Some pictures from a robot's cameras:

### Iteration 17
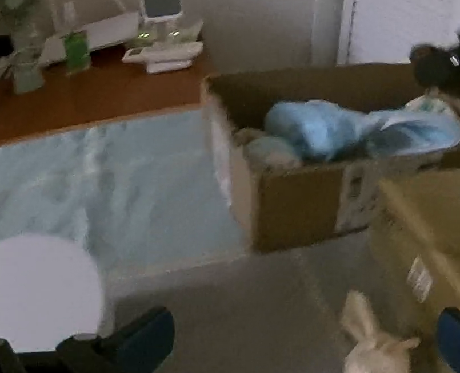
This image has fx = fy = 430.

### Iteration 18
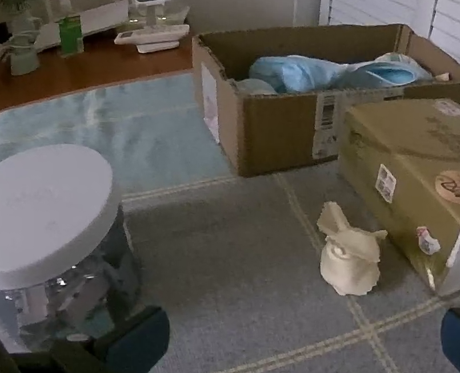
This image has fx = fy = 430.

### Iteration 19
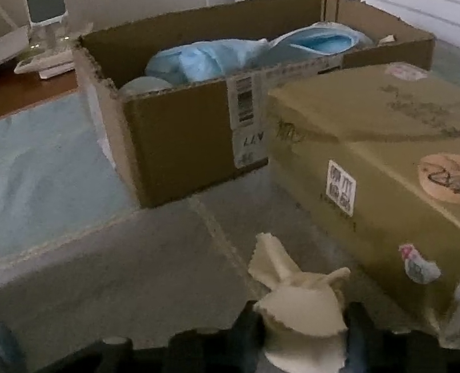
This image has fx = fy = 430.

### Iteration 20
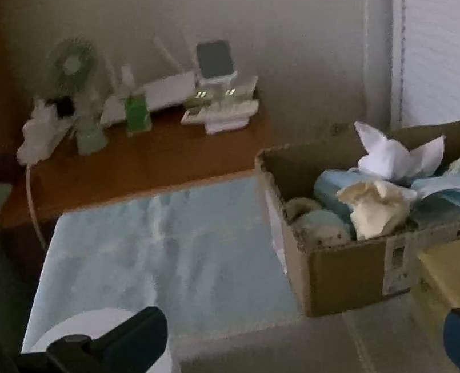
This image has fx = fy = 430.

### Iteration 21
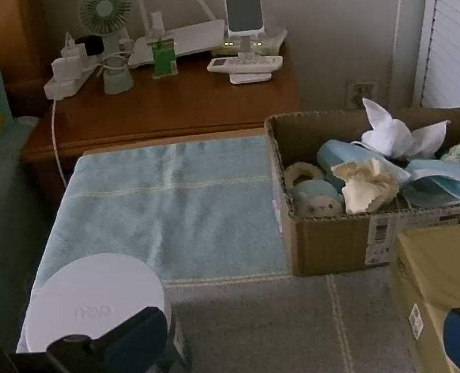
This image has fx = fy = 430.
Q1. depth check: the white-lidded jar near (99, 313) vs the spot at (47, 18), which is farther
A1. spot at (47, 18)

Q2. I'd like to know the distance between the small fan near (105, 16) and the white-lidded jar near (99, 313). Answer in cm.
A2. 62.5

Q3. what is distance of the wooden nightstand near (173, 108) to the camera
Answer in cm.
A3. 70.1

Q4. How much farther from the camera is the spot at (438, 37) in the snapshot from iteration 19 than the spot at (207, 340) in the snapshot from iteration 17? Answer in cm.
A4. 18.2

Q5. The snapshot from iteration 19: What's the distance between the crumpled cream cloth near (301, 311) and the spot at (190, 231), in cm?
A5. 10.7

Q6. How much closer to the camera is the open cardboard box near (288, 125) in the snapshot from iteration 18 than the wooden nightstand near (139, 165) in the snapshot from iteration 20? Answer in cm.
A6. 38.2

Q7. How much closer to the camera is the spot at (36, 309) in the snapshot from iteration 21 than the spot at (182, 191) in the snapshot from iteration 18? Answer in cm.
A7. 5.8

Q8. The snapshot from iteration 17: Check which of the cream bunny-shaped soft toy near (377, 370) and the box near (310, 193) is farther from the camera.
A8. box

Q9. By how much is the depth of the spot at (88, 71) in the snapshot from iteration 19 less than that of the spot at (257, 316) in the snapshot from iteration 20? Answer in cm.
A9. 6.9

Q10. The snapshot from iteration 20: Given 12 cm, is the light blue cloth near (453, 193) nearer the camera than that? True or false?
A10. false

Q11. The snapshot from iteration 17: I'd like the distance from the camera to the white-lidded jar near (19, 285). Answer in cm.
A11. 17.7

